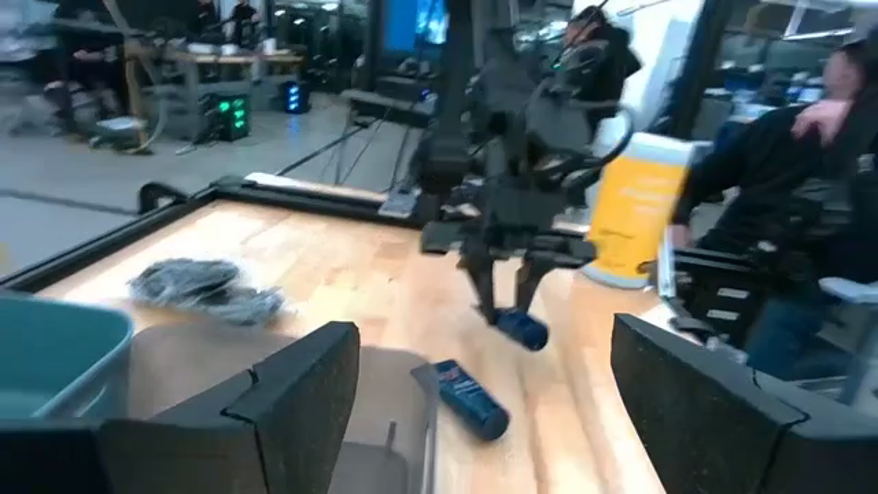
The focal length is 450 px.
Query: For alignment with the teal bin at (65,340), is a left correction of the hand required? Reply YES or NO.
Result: YES.
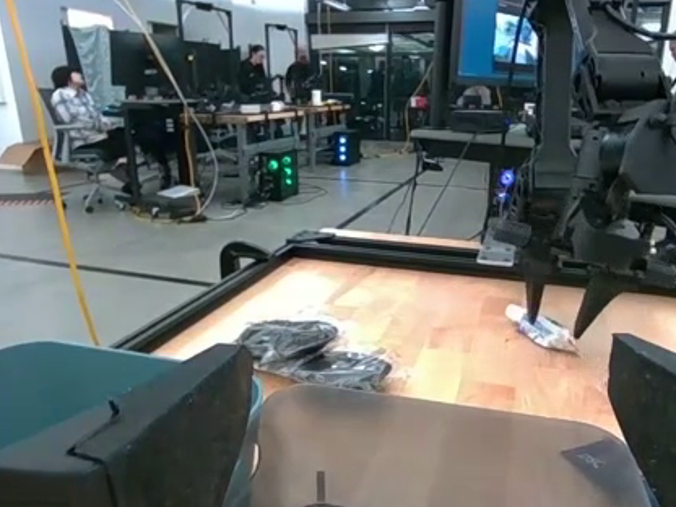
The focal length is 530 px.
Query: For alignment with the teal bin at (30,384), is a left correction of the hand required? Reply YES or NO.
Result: YES.
